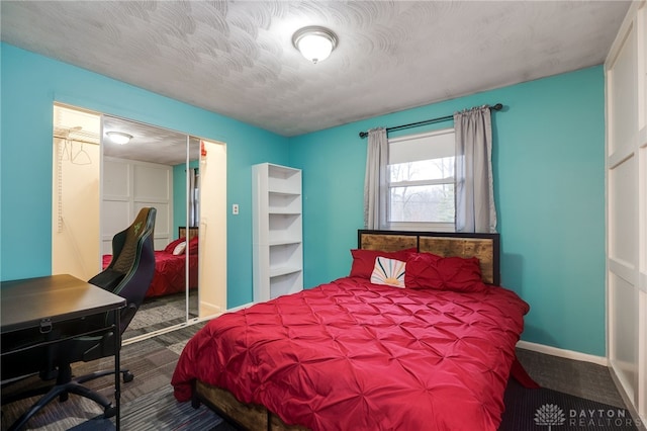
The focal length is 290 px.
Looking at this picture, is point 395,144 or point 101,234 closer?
point 101,234

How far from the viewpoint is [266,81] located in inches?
105

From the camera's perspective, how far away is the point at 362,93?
9.70 feet

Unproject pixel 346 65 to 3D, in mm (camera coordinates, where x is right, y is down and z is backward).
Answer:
(187, -1234, -2389)

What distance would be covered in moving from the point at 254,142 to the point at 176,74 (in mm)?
1518

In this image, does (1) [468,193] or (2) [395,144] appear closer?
(1) [468,193]

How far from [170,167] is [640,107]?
3929 millimetres

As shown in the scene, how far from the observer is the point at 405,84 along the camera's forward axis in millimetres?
2754

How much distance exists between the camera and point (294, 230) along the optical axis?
14.3 ft

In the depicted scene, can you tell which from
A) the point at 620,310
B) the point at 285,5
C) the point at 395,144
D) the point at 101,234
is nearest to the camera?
the point at 285,5

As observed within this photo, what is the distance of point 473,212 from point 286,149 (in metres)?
2.84

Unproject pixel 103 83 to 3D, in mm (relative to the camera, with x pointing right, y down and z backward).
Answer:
(-1922, -1153, -2539)

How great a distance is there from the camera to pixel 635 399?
1.72 meters

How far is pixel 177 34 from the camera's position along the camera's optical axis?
1983 mm

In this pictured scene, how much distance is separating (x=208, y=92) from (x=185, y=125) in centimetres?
52

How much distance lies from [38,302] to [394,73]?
2.87m

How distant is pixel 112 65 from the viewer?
7.76 feet

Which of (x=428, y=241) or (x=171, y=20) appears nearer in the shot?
(x=171, y=20)

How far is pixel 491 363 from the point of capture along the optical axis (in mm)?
1311

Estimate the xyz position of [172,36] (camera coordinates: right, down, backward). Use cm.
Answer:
(-104, -123, -201)

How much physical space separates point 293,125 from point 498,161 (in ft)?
8.25

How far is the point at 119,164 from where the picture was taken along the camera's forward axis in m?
2.91

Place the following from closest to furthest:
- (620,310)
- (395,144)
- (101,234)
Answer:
1. (620,310)
2. (101,234)
3. (395,144)
